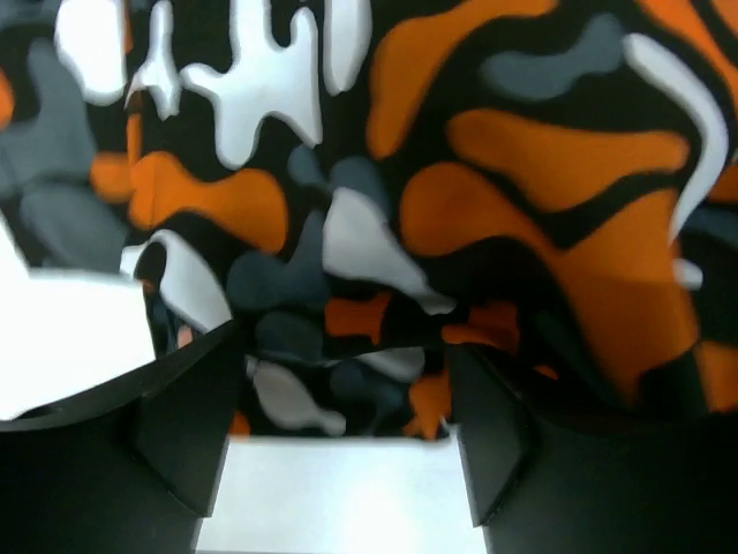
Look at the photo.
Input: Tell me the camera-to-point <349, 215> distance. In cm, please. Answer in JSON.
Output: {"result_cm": 11.3}
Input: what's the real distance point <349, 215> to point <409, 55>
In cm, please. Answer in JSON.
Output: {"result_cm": 3.8}
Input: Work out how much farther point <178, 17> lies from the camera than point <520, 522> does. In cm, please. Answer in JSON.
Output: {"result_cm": 3.1}
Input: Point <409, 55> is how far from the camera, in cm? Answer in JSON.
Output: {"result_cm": 9.8}
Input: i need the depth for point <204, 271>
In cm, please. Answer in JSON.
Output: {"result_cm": 12.9}
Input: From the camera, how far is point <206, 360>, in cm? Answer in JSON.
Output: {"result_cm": 11.6}
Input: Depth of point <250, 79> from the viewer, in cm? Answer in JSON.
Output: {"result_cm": 11.1}
